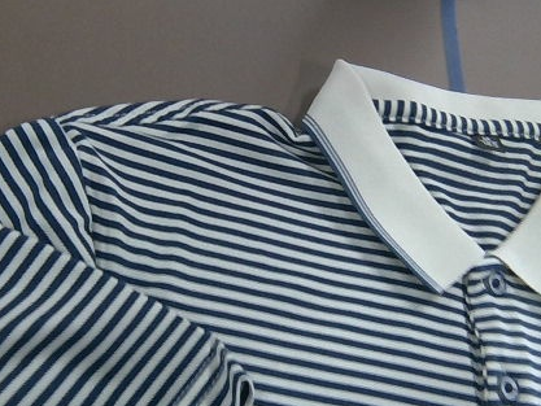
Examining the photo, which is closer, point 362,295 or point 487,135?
point 362,295

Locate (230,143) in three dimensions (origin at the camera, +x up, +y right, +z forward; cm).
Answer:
(2.6, -1.8, 26.5)

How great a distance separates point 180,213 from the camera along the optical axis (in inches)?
9.63

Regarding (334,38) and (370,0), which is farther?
(370,0)

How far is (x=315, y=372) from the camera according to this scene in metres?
0.232

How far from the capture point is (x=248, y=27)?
1.005 feet

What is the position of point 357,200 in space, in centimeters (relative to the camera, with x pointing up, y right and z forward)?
(0.1, 3.8, 26.7)

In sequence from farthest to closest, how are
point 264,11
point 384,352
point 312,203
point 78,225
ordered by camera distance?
point 264,11 → point 312,203 → point 384,352 → point 78,225

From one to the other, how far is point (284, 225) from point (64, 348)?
0.103m

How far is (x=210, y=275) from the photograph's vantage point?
236mm

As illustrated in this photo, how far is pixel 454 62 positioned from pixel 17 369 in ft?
0.901

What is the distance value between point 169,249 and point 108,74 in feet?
0.286

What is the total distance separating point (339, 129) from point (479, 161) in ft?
0.270

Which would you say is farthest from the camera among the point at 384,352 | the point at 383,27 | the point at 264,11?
the point at 383,27

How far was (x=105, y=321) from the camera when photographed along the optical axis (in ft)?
0.697

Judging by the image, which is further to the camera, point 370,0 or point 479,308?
point 370,0

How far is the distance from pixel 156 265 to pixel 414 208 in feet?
0.399

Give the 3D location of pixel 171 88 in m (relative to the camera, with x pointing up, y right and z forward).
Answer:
(0.052, -0.045, 0.275)

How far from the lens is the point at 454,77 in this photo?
1.119 ft

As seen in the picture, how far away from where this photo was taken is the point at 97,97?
0.261 metres

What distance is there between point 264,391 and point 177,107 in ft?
0.414

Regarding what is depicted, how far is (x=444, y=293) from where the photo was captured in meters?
0.269

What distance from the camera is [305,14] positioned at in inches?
12.71
